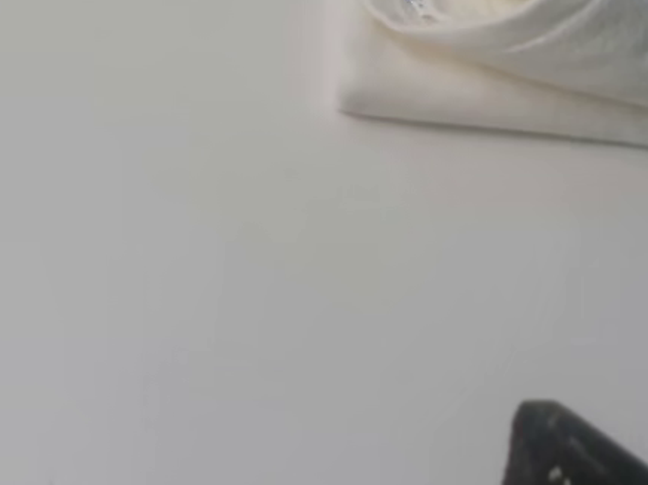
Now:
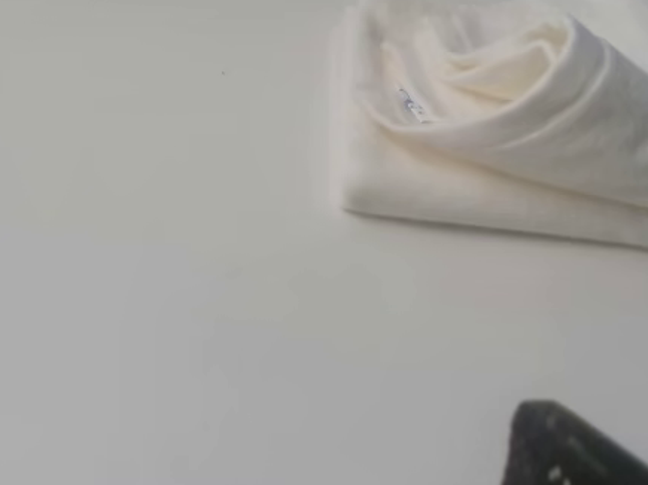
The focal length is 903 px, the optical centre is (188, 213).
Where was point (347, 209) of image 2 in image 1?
[343, 110]
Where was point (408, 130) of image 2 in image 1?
[408, 29]
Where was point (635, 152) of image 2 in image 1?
[643, 55]
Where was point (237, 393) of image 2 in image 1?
[233, 308]
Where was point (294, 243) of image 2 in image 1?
[289, 149]
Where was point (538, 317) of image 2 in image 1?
[535, 223]
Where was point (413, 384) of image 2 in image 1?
[408, 295]
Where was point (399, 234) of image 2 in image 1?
[397, 137]
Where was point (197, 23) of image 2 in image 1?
out of view
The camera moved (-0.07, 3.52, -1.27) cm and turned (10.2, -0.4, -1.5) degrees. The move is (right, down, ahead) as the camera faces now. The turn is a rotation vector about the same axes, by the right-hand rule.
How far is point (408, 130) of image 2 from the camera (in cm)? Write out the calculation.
In image 1: (408, 29)
Lens distortion: small
Without the rotation = (408, 29) rotated by (-10.2, 0.4, 1.5) degrees = (413, 198)
Parallax in y = 198 - 130 = 68 px
Pixels from centre = 198 - 213 = -15 px
Depth = (focal length * move down - pixels from centre * move ahead) / parallax = (903 * 3.52 - (-15) * (-1.27)) / 68 = (3178.56 - 19.05) / 68 = 3159.51 / 68 = 46.5 cm
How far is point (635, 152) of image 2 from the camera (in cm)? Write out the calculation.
In image 1: (643, 55)
Lens distortion: small
Without the rotation = (643, 55) rotated by (-10.2, 0.4, 1.5) degrees = (646, 229)
Parallax in y = 229 - 152 = 77 px
Pixels from centre = 229 - 213 = 16 px
Depth = (focal length * move down - pixels from centre * move ahead) / parallax = (903 * 3.52 - 16 * (-1.27)) / 77 = (3178.56 - (-20.32)) / 77 = 3198.88 / 77 = 41.5 cm
